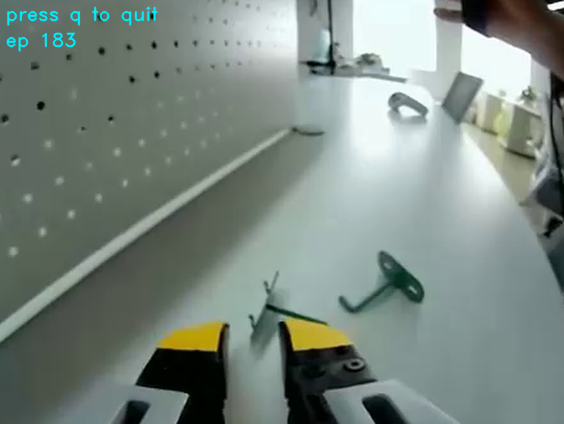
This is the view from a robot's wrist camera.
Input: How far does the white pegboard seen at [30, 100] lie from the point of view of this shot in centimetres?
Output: 9.6cm from the camera.
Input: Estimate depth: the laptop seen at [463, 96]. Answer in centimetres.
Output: Its depth is about 72.9cm.
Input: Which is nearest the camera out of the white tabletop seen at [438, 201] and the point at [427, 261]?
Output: The point at [427, 261].
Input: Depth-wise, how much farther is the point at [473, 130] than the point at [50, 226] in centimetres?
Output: Something like 367.5cm.
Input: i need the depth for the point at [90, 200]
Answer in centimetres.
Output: Roughly 15.8cm.
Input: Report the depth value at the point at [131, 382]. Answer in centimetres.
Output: Estimated at 10.4cm.
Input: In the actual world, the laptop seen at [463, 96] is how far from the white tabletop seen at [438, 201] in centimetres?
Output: Straight line: 75.9cm.
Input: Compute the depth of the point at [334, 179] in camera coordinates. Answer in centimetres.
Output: The depth is 30.7cm.
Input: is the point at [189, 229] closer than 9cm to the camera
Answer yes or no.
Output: no
